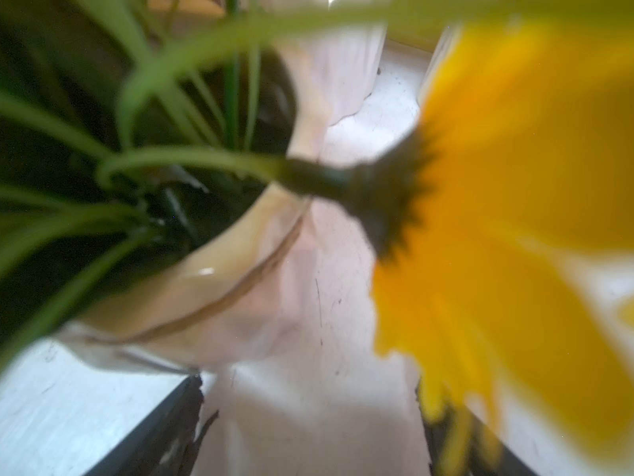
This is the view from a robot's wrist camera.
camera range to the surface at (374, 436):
10.0 cm.
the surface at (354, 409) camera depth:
10.3 cm.
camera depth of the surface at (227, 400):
10.1 cm.
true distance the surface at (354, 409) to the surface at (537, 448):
7.1 cm.
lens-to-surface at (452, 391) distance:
10.7 cm.
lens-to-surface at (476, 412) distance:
10.6 cm.
